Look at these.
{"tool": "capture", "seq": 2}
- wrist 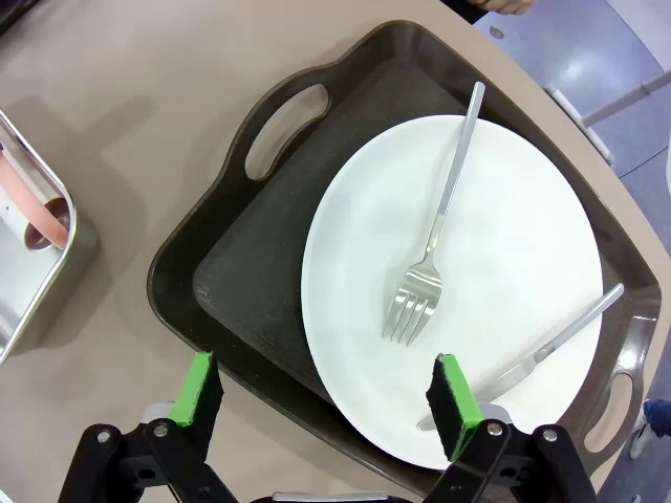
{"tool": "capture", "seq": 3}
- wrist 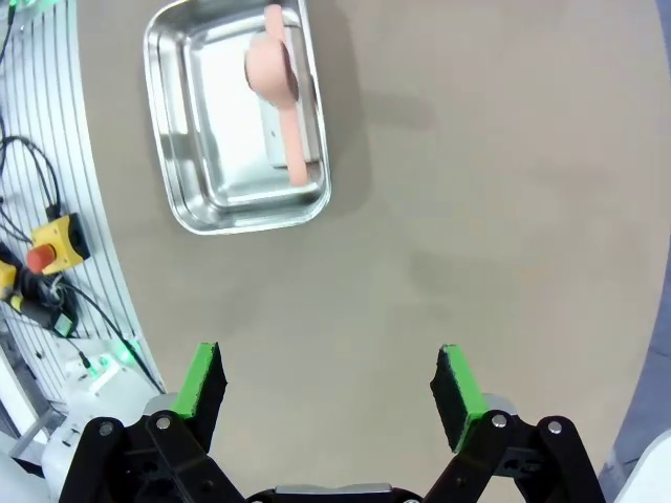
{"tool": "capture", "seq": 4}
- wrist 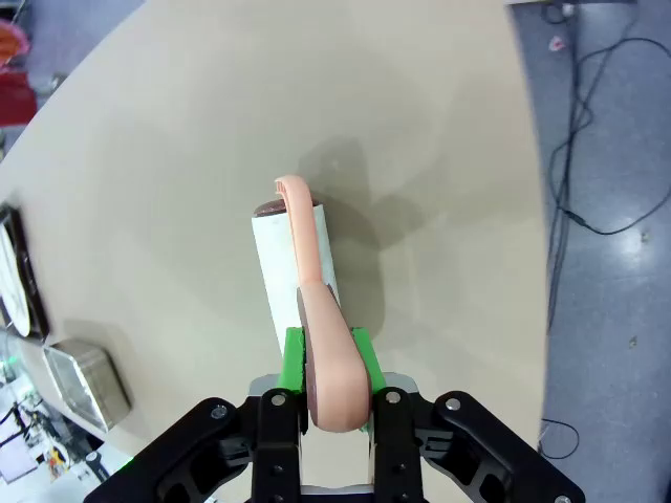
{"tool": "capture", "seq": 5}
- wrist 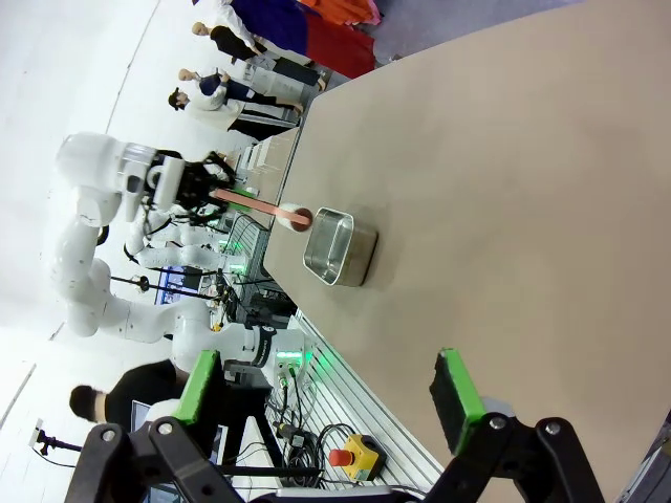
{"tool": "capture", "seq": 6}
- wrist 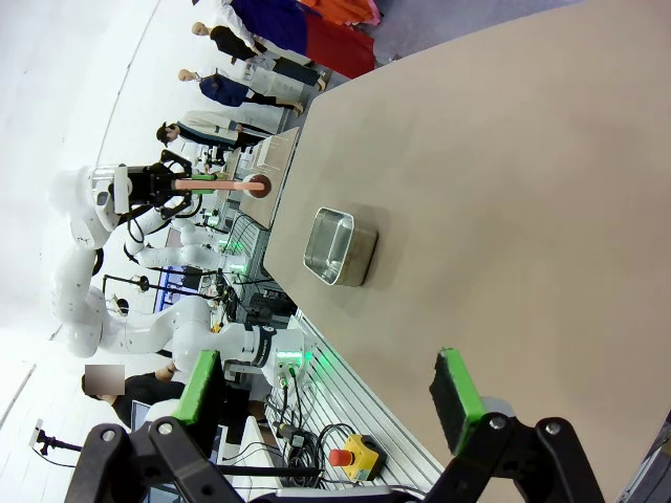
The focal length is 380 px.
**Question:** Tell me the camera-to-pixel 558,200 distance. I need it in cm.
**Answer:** Around 34.8cm.

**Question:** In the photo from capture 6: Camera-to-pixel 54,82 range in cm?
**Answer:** It's 336.3cm away.

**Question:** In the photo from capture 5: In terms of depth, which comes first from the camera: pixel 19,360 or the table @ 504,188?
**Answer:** The table @ 504,188 is in front.

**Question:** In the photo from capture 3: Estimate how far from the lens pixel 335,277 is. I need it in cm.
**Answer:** Roughly 34.5cm.

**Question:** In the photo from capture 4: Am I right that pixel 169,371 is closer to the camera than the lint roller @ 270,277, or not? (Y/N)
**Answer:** N

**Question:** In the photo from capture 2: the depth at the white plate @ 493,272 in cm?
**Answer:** The camera is 26.3cm from the white plate @ 493,272.

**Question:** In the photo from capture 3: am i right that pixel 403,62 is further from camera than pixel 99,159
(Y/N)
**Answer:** N

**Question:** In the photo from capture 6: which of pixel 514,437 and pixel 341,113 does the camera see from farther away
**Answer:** pixel 341,113

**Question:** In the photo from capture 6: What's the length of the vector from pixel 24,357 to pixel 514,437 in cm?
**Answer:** ~464.9cm

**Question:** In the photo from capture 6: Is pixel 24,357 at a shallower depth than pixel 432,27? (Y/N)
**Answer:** N

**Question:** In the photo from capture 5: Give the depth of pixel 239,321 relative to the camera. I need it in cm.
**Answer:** Looks like 216.5cm.

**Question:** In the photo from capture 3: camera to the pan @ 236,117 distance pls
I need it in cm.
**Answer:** It's 30.2cm away.

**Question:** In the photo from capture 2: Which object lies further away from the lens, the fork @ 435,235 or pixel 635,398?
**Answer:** Pixel 635,398, I'd say.

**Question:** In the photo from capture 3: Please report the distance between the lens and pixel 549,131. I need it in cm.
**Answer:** The camera is 28.2cm from pixel 549,131.

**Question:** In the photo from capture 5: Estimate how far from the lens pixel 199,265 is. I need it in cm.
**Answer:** It's 211.5cm away.

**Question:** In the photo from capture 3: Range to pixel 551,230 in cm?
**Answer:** It's 31.1cm away.

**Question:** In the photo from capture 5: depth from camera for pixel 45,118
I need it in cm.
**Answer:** The camera is 342.4cm from pixel 45,118.

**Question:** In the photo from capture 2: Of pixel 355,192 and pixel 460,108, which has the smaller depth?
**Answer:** That would be pixel 355,192.

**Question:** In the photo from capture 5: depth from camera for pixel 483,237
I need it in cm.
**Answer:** Depth: 43.6cm.

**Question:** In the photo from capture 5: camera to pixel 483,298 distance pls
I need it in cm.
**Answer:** Depth: 41.8cm.

